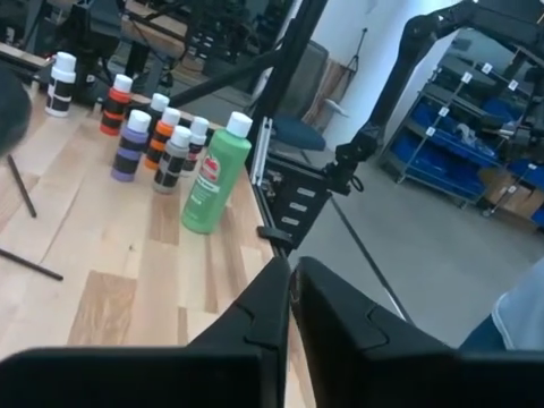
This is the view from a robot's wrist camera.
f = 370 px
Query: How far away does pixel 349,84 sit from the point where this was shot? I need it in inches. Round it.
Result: Around 195 inches.
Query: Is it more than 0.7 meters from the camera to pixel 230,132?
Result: No.
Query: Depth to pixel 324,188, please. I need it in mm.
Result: Somewhere near 890 millimeters.
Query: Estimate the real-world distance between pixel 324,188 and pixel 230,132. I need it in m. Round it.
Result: My estimate is 0.48 meters.
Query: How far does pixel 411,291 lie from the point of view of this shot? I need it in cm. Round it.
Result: Maybe 256 centimeters.
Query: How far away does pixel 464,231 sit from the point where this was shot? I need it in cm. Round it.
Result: 449 centimeters.
